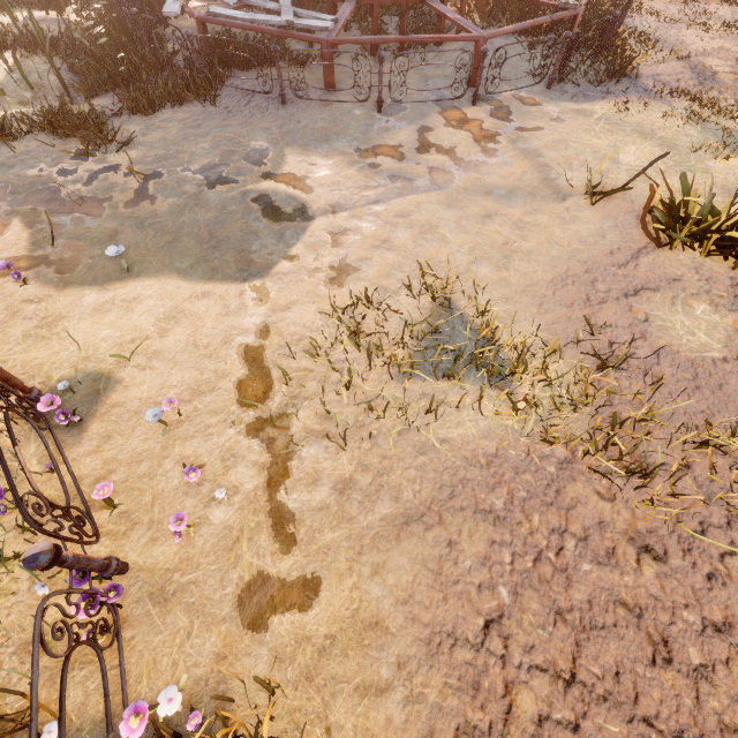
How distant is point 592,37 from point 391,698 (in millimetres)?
13042

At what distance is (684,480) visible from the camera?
133 inches

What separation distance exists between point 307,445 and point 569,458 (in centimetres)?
252

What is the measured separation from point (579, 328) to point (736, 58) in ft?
32.9

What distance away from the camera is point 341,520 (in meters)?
3.23

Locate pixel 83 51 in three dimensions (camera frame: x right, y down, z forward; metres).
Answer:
(-6.80, -7.57, 8.79)

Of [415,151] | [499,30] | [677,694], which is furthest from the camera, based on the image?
[499,30]

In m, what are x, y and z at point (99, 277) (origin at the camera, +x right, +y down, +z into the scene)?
(-3.55, -1.21, 4.86)

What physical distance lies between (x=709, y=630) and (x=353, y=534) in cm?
278

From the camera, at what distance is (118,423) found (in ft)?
12.2

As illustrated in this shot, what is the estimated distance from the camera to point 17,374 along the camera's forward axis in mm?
3990

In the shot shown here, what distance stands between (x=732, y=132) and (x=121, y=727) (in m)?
11.5

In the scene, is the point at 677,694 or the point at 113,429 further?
the point at 113,429

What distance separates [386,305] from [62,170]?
634cm

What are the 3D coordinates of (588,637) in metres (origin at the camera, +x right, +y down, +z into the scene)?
(1.67, 2.04, 2.81)

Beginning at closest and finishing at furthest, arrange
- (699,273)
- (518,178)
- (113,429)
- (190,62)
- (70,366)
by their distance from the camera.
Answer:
(113,429) → (70,366) → (699,273) → (518,178) → (190,62)

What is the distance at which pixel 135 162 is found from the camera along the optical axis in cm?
640

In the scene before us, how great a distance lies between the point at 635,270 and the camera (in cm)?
488

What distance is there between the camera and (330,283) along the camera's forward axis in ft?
15.9

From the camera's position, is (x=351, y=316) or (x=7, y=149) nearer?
(x=351, y=316)

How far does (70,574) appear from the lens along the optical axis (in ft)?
7.89

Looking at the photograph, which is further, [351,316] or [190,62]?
[190,62]

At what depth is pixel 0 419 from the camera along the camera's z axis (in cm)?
362
